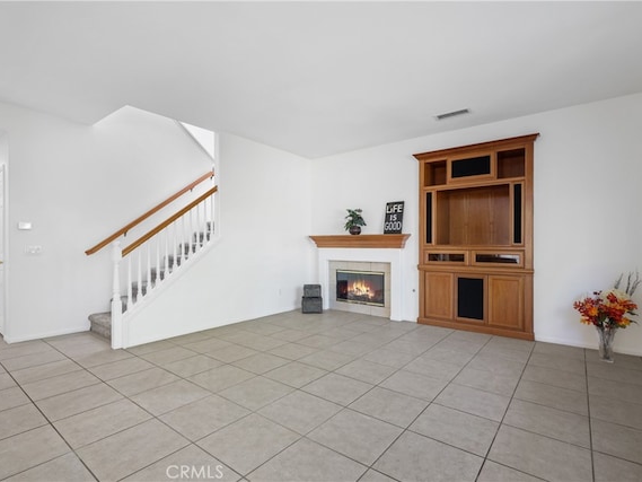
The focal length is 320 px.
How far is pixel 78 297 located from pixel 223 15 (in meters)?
4.22

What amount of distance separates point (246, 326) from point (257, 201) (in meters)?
2.08

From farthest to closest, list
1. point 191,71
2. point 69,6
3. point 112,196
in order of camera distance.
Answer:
point 112,196 → point 191,71 → point 69,6

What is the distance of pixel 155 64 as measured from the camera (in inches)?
122

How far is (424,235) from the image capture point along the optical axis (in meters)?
5.11

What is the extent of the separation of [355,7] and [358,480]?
303cm

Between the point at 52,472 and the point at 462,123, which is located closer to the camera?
the point at 52,472

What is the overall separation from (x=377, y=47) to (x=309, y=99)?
1217mm

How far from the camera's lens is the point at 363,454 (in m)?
1.95

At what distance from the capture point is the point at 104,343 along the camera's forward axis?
13.1 ft

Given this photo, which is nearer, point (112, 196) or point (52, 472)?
point (52, 472)

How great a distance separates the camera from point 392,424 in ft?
7.41

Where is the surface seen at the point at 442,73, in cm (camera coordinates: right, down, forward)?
(124, -170, 331)

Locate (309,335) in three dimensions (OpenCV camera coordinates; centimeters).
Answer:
(-15, 129, 443)

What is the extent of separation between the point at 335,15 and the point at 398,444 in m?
3.02

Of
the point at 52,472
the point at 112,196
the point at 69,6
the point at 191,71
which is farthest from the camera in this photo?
the point at 112,196

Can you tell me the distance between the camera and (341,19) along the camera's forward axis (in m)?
2.49

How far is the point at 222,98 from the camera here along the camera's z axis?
3.85 m

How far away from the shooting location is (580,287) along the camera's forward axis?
4028 millimetres

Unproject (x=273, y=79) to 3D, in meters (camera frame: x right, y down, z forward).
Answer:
(-0.50, -1.69, 3.40)

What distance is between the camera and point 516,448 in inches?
79.2

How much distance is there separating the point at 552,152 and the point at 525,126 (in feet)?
1.64

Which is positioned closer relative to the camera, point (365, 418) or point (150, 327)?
point (365, 418)
